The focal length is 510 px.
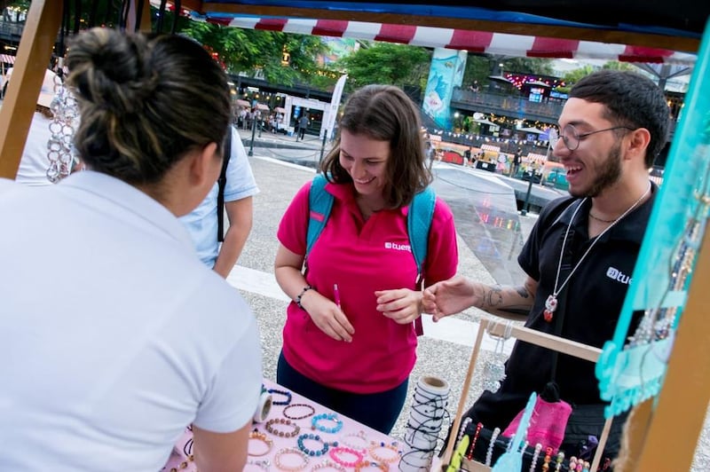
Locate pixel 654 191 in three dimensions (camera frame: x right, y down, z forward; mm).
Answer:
(873, -131, 1488)

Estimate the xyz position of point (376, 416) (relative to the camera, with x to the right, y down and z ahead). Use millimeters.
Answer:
(73, 606, 1713)

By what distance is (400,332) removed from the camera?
171cm

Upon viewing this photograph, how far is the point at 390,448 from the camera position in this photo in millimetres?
1401

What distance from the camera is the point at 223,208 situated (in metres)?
2.26

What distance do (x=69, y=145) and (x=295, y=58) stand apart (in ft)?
48.3

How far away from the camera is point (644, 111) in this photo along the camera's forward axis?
1379 mm

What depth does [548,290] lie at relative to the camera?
1.50 m

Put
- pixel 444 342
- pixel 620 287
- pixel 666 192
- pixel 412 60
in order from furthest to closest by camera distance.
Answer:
1. pixel 412 60
2. pixel 444 342
3. pixel 620 287
4. pixel 666 192

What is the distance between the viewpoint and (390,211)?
1.69 m

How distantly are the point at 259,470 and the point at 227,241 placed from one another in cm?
126

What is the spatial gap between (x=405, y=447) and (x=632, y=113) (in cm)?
106

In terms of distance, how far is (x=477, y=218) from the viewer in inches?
397

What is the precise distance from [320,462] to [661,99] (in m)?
1.35

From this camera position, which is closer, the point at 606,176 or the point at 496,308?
the point at 606,176

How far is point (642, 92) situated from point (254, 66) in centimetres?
1203

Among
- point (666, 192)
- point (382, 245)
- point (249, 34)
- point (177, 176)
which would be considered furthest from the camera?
point (249, 34)

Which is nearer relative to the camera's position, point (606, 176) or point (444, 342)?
point (606, 176)

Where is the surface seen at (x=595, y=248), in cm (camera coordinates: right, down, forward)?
(67, 4, 142)

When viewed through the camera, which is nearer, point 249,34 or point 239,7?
point 239,7

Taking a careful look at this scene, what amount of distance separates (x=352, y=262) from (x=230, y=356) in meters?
0.93

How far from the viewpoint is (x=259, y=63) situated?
12.5m

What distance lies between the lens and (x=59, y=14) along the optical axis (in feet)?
4.63
